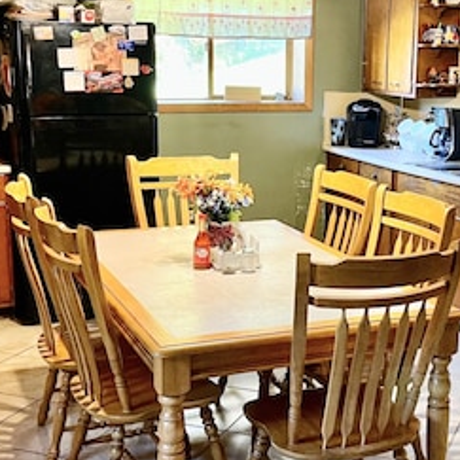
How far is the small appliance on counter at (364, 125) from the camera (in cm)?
587.5
